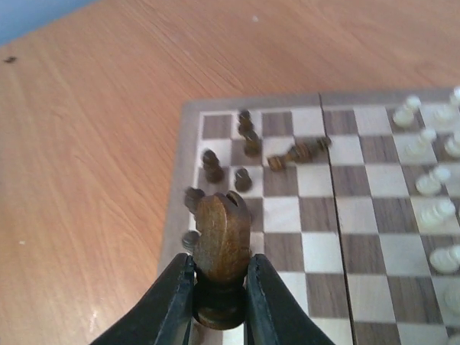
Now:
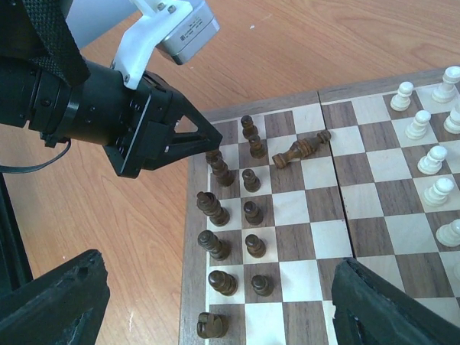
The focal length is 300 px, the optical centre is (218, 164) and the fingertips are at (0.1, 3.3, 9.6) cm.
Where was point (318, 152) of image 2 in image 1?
[315, 159]
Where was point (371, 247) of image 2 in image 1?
[363, 265]
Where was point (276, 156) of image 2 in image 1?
[272, 158]
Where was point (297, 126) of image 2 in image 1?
[296, 128]
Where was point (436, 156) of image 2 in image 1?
[439, 178]
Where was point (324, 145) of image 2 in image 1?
[322, 152]
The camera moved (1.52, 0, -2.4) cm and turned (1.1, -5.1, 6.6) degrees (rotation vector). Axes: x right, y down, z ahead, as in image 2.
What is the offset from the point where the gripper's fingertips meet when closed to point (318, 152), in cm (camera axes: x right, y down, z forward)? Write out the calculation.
Same point in image 1: (315, 159)
Lens distortion: small
Corrected for the turn = (315, 159) rotated by (-1.1, 5.1, -6.6) degrees = (344, 152)
Parallax in x = 344 − 318 = 26 px
Pixels from centre = 344 − 218 = 126 px
Depth = (focal length × move right − pixels from centre × move ahead) ÷ parallax = (300 × 1.52 − 126 × (-2.4)) ÷ 26 = (456 − (-302.4)) ÷ 26 = 758.4 ÷ 26 = 29.2 cm
Right of the camera = (x − centre x) × depth ÷ focal length = (318 − 218) × 29.2 ÷ 300 = 9.7 cm
Down from the camera = (y − centre y) × depth ÷ focal length = (152 − 164) × 29.2 ÷ 300 = -1.2 cm
From the fingertips = (right, down, depth) − fingertips = (9.7, -1.2, 29.2) − (0.1, 3.3, 9.6) = (9.6, -4.5, 19.6) cm
Between the fingers? no
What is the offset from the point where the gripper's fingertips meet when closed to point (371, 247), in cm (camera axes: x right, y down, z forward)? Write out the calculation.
Same point in image 1: (363, 265)
Lens distortion: small
Corrected for the turn = (363, 265) rotated by (-1.1, 5.1, -6.6) degrees = (410, 257)
Parallax in x = 410 − 371 = 39 px
Pixels from centre = 410 − 218 = 192 px
Depth = (focal length × move right − pixels from centre × move ahead) ÷ parallax = (300 × 1.52 − 192 × (-2.4)) ÷ 39 = (456 − (-460.8)) ÷ 39 = 916.8 ÷ 39 = 23.5 cm
Right of the camera ≈ 12.2 cm
Down from the camera ≈ 6.6 cm
From the fingertips = (right, down, depth) − fingertips = (12.2, 6.6, 23.5) − (0.1, 3.3, 9.6) = (12.1, 3.3, 13.9) cm
Between the fingers? no
